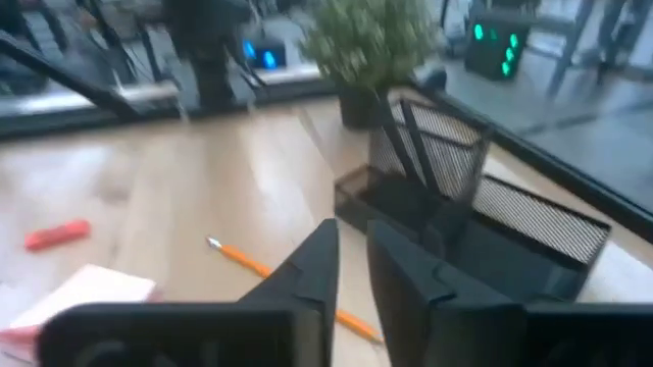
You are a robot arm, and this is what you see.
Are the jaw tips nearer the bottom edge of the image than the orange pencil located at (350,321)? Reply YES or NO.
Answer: NO
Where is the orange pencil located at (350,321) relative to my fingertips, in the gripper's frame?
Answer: right 0.3 in / down 5.1 in / forward 3.9 in
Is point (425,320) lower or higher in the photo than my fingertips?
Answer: lower
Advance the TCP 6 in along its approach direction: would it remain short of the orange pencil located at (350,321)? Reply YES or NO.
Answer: NO
